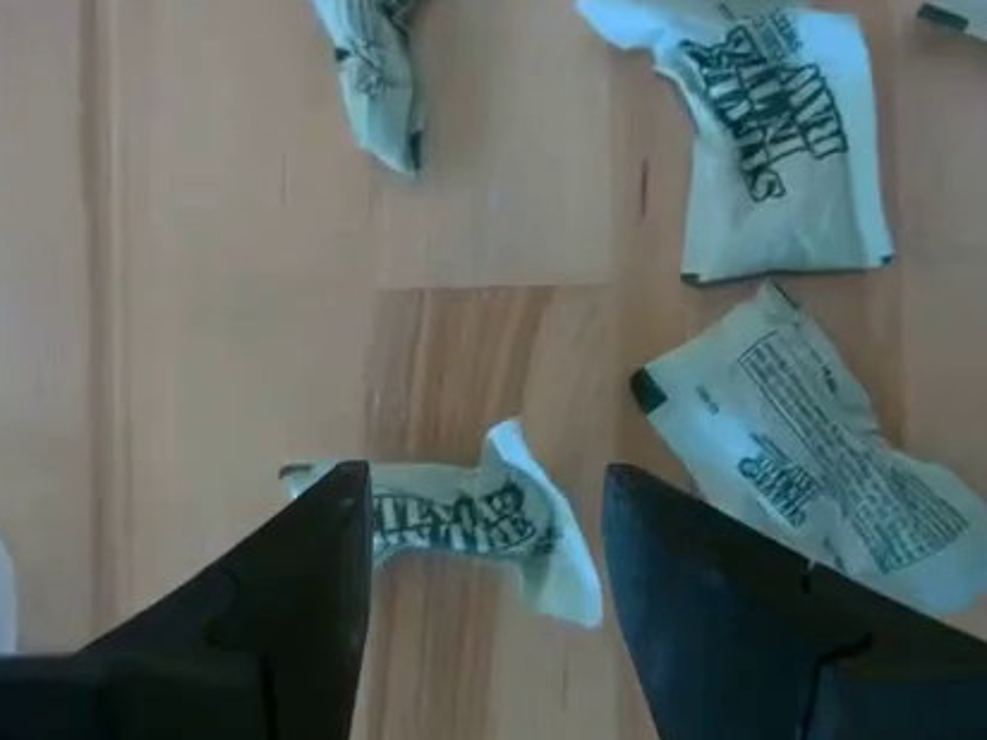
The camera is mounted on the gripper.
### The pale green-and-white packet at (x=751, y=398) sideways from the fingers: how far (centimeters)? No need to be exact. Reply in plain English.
The left/right gap between the gripper fingers and the pale green-and-white packet at (x=751, y=398) measures 4 cm right.

